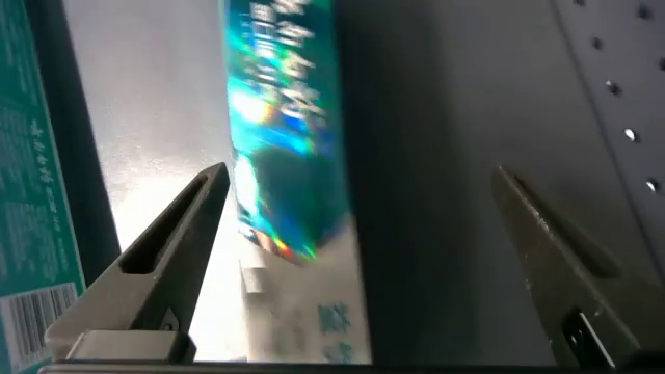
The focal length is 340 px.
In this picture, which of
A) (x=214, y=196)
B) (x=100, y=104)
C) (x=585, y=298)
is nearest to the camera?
(x=585, y=298)

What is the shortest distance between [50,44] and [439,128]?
0.660 feet

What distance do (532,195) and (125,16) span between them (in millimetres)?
202

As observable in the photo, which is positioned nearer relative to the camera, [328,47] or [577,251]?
[577,251]

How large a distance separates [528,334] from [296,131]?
16.0 centimetres

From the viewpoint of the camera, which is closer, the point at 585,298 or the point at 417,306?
the point at 585,298

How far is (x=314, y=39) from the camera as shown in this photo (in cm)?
13.2

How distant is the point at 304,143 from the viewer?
0.12 meters

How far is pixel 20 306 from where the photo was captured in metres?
0.11

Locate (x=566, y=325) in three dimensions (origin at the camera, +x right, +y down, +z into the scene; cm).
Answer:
(5.6, 3.3, 8.1)

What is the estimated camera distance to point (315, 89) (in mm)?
129

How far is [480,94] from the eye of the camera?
19.4cm

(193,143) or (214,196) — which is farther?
(193,143)

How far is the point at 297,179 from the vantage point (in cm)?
12.3

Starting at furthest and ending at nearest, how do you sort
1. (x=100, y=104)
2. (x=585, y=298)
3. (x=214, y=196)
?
(x=100, y=104) > (x=214, y=196) > (x=585, y=298)

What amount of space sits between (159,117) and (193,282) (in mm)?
105

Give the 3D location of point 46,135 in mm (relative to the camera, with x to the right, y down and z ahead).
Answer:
(-125, -22, 147)

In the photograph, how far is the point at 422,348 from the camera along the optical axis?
17.4cm

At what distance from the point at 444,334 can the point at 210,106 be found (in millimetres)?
169

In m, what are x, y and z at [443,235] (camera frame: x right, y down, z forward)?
(0.060, 0.026, 0.183)

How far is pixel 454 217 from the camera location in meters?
0.18

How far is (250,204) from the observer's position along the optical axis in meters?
0.12

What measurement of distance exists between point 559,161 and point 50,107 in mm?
262
